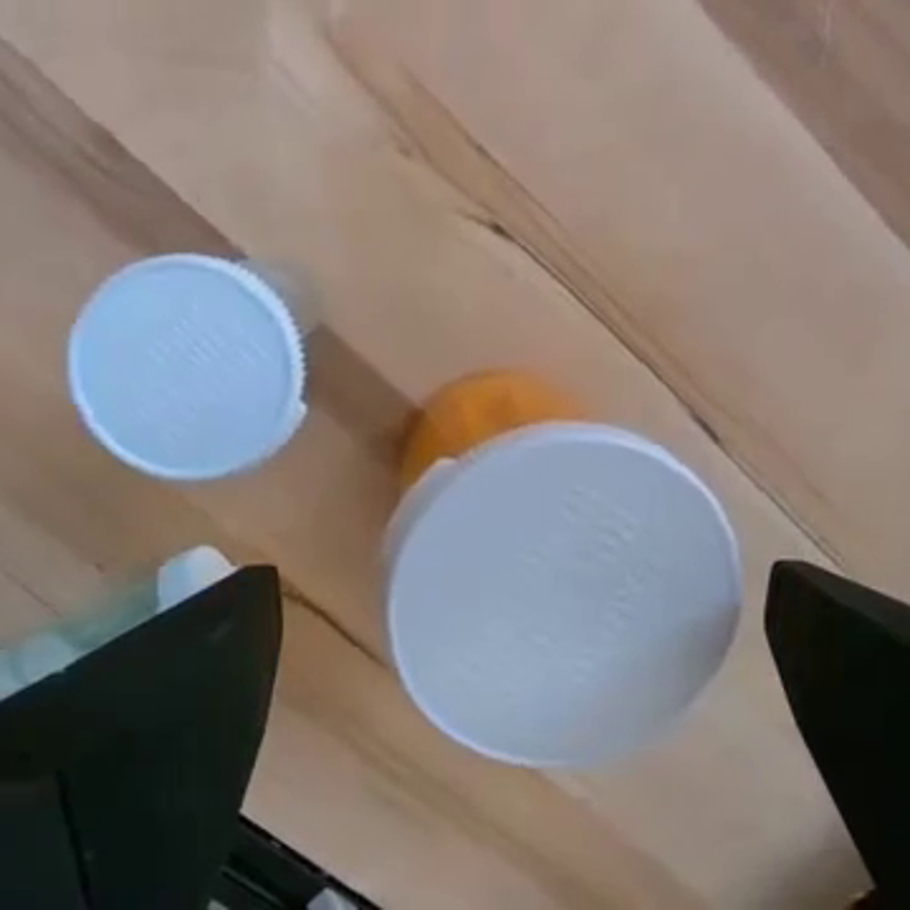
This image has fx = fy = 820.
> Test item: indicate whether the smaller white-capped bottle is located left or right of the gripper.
Easy: left.
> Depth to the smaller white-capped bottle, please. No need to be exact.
It's 4 inches away.
